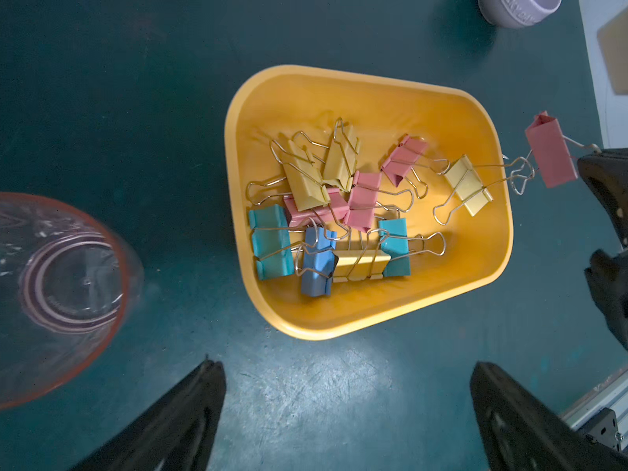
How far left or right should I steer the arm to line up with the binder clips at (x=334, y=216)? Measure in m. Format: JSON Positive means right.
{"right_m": -0.010}

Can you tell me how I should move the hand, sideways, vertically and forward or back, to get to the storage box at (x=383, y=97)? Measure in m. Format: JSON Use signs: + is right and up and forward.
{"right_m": 0.029, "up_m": 0.079, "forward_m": 0.175}

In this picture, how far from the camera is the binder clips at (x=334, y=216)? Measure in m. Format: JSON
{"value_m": 0.206}

